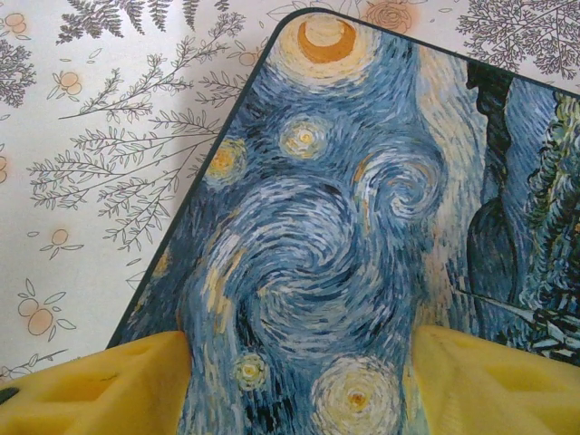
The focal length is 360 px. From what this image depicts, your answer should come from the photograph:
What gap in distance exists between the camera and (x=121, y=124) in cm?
19.7

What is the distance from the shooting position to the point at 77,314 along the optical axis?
6.79 inches

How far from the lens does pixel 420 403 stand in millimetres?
96

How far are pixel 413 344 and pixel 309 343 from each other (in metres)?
0.029

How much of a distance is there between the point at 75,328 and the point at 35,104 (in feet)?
0.424

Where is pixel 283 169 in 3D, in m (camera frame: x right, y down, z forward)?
(-0.001, -0.016, 0.116)

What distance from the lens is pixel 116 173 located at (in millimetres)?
190

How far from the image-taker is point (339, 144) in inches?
4.61

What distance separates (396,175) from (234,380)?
7.9 centimetres

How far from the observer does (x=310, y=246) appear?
110 mm

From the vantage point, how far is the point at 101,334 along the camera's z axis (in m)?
0.170

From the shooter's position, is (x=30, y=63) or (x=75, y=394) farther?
(x=30, y=63)

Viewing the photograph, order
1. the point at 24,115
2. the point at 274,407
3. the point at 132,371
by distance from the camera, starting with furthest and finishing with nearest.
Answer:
the point at 24,115
the point at 274,407
the point at 132,371

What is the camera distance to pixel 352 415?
3.78 inches

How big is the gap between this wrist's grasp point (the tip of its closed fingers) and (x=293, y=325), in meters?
0.011

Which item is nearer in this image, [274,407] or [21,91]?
[274,407]

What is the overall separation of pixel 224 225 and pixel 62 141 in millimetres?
142

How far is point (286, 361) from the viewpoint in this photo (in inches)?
3.97

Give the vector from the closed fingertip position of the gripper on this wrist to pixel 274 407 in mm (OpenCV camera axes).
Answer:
(-6, 18, 4)

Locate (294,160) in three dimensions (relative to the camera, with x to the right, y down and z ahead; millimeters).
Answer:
(2, -19, 117)

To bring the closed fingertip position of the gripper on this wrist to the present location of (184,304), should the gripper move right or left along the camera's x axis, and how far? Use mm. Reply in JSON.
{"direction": "left", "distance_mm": 32}

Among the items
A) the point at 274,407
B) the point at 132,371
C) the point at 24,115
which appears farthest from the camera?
the point at 24,115

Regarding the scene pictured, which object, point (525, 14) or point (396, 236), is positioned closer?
point (396, 236)

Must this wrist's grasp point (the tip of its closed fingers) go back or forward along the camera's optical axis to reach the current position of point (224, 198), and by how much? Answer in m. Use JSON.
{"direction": "forward", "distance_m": 0.022}

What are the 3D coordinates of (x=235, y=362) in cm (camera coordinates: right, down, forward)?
(-1.5, 4.1, 10.1)

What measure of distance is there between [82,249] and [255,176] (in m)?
0.118

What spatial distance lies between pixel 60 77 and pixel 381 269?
21.3 cm
